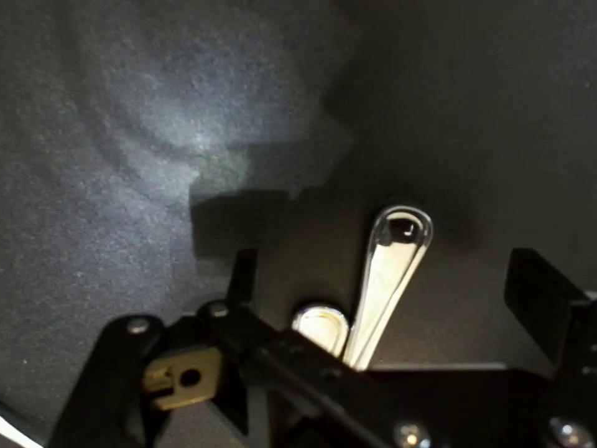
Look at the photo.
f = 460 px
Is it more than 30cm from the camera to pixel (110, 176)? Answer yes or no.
No.
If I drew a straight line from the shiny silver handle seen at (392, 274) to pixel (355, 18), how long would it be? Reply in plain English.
It's about 9.4cm.
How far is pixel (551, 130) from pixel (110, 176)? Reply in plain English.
It comes to 16.1cm.
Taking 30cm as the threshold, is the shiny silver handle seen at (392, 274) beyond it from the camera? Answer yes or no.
No.
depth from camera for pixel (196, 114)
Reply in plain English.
Maybe 15.9cm.
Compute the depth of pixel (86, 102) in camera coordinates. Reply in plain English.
Maybe 15.5cm.
